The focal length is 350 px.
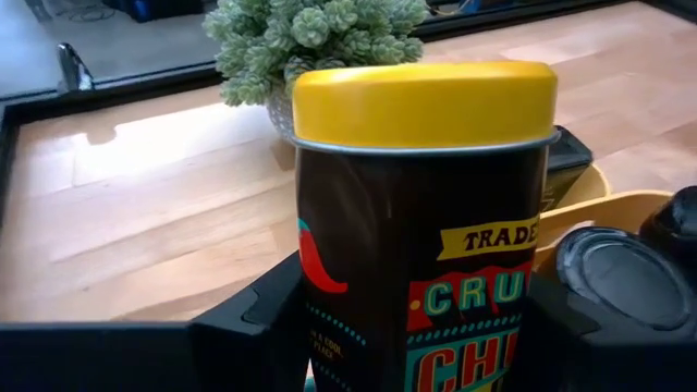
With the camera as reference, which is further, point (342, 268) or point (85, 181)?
point (85, 181)

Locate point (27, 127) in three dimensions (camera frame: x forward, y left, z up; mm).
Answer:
(307, 284, 63)

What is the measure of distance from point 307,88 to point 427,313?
0.047 meters

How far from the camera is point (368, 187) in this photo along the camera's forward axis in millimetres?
61

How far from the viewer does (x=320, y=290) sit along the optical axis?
0.241 feet

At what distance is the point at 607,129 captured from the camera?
1.128 feet

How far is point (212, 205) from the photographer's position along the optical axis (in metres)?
0.260

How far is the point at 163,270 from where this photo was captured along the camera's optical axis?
0.224m

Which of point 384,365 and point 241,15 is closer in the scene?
point 384,365

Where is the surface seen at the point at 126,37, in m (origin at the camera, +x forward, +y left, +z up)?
(2.032, 1.309, 0.945)

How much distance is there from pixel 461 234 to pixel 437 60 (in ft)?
1.293

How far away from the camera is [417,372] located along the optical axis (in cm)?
6.8

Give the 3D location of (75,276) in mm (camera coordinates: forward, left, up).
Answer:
(220, 174, -48)

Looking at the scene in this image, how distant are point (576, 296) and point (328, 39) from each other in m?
0.192

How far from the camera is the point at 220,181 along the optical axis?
27.6cm

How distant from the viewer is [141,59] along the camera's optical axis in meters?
1.894

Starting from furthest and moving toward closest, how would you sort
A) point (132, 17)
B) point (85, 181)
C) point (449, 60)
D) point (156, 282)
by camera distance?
1. point (132, 17)
2. point (449, 60)
3. point (85, 181)
4. point (156, 282)

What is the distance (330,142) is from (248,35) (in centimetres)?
20.5

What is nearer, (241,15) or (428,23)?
(241,15)

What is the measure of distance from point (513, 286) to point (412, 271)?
0.069 feet

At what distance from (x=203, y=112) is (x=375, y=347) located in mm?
320

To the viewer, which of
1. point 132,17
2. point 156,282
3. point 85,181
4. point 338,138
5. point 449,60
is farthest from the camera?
point 132,17

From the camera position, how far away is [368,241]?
6.3 centimetres
